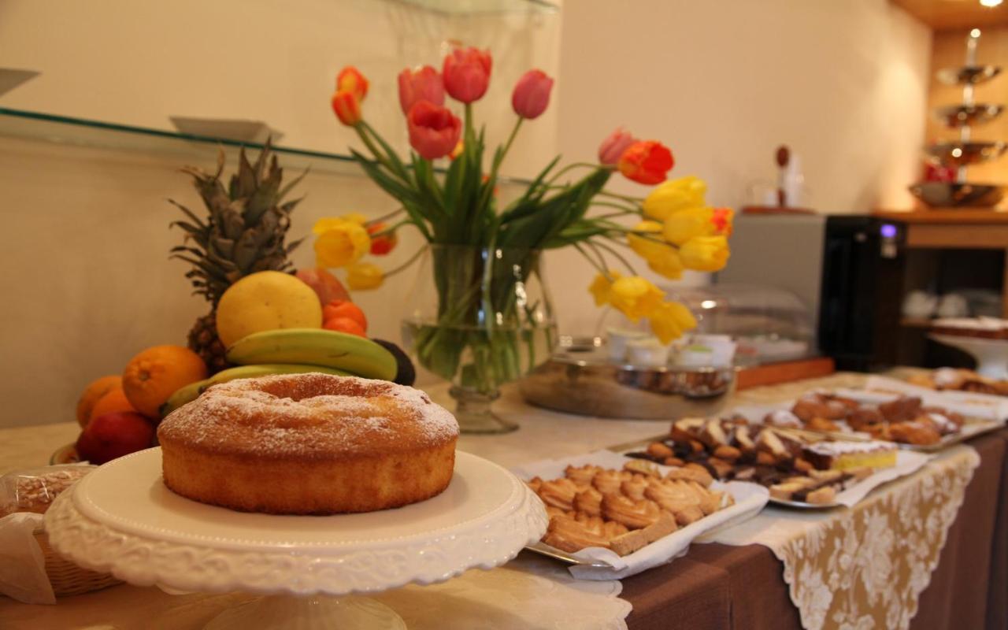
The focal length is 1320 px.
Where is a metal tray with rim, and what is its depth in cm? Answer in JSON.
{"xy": [623, 386], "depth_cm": 183.1}
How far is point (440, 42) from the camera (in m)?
2.055
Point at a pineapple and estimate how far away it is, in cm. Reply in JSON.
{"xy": [233, 237], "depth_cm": 152.3}
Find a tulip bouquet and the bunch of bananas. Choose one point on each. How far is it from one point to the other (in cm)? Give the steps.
Tulip bouquet: pixel (517, 220), depth ≈ 166.8 cm
Bunch of bananas: pixel (302, 359), depth ≈ 135.3 cm
Gap across the image ≈ 27.7 cm
Depth gap = 166.8 - 135.3 = 31.5 cm
Distance = √(gap across the image² + depth gap²) = √(27.7² + 31.5²) = 41.9 cm
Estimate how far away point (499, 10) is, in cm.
207.2
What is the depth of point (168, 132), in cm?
162.8
